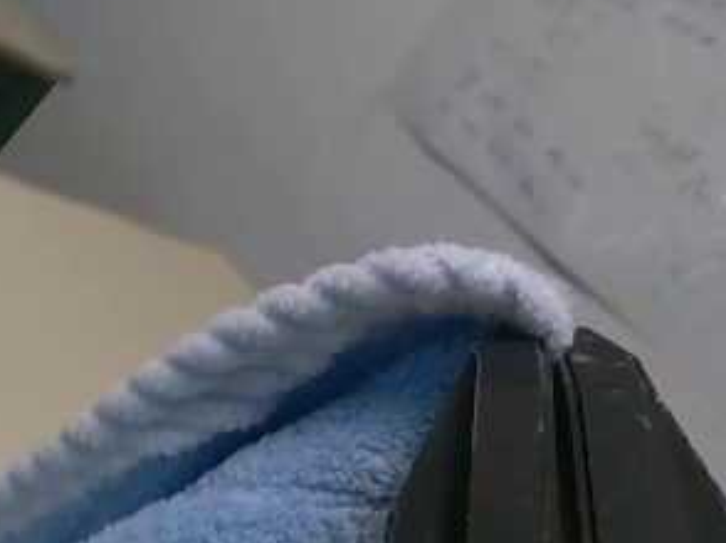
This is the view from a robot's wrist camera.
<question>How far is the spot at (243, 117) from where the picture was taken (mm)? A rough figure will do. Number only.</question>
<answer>1486</answer>
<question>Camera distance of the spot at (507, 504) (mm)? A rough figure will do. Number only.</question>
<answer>88</answer>
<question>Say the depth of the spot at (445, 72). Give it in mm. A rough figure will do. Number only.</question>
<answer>1338</answer>
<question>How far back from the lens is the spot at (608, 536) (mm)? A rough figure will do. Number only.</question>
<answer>83</answer>
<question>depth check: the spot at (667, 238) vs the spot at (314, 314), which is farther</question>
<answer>spot at (667, 238)</answer>
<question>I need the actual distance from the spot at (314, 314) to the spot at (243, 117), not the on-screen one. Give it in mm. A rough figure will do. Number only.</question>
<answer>1396</answer>
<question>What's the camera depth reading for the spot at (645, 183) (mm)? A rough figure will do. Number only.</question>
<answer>1188</answer>
